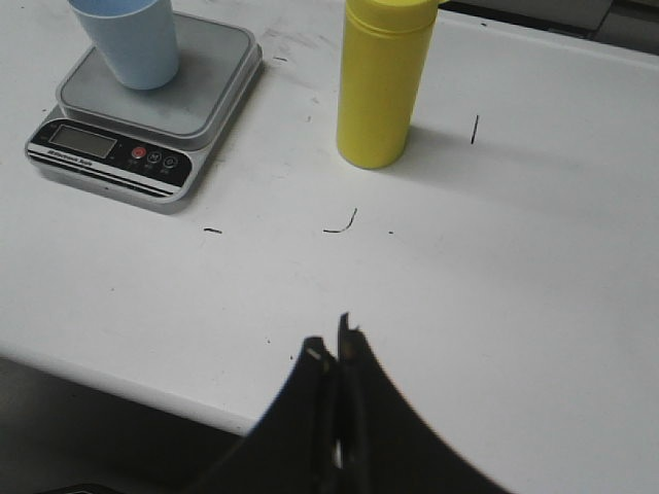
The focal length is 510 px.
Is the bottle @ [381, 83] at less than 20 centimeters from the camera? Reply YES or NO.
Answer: NO
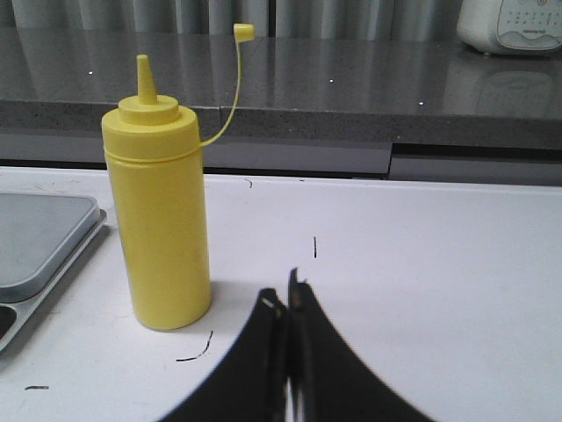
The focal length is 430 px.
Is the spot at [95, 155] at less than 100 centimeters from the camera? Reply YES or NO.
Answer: YES
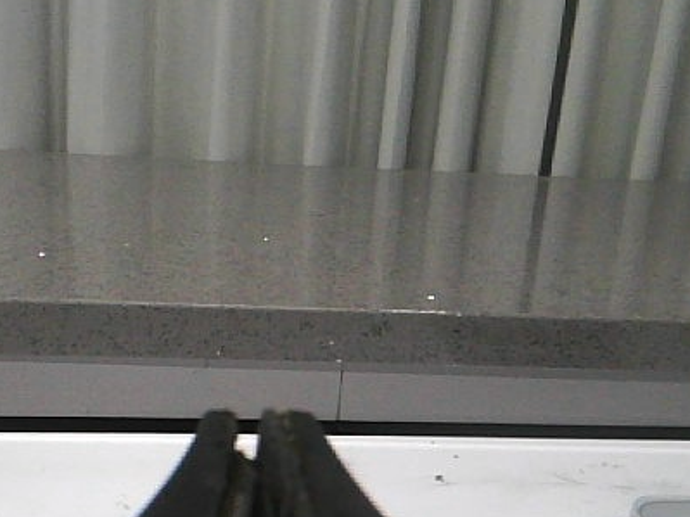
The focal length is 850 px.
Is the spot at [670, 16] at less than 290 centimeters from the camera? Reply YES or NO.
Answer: YES
